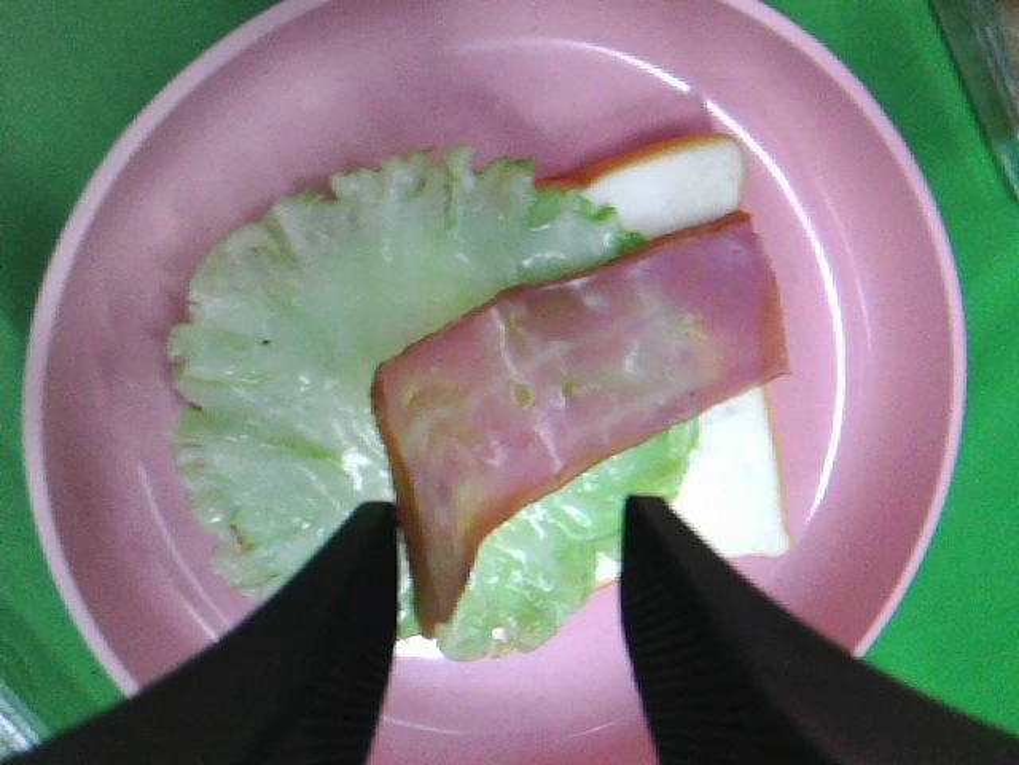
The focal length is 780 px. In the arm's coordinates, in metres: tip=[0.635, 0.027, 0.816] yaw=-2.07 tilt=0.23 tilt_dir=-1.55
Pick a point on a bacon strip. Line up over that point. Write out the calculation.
Bacon strip: at (567, 370)
Where the gripper would land: (451, 429)
Error right in the picture ~ 0.024 m
Error up in the picture ~ 0.015 m
Picture right, in the arm's axes = (cos(yaw), sin(yaw)) = (cos(-2.07), sin(-2.07)) = (-0.479, -0.878)
Picture up, in the arm's axes = (-sin(yaw), cos(yaw)) = (0.878, -0.479)
Move = error right * picture right + error up * picture up = 0.024 * (-0.479, -0.878) + 0.015 * (0.878, -0.479) = (0.002, -0.028) m
Target = tip + move = (0.635, 0.027) + (0.002, -0.028) = (0.637, -0.001) m
Length of the move = sqrt(0.002**2 + (-0.028)**2) = 0.028 m
Lined up before moving (within 0.02 m)? 0.028 >= 0.02, so no
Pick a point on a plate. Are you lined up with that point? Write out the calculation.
Plate: at (320, 88)
Where the gripper would land: (451, 429)
Error right in the picture ~ -0.025 m
Error up in the picture ~ 0.071 m
Picture right, in the arm's axes = (cos(yaw), sin(yaw)) = (cos(-2.07), sin(-2.07)) = (-0.479, -0.878)
Picture up, in the arm's axes = (-sin(yaw), cos(yaw)) = (0.878, -0.479)
Move = error right * picture right + error up * picture up = -0.025 * (-0.479, -0.878) + 0.071 * (0.878, -0.479) = (0.074, -0.012) m
Target = tip + move = (0.635, 0.027) + (0.074, -0.012) = (0.709, 0.015) m
Length of the move = sqrt(0.074**2 + (-0.012)**2) = 0.075 m
Lined up (within 0.02 m)? 0.075 >= 0.02, so no
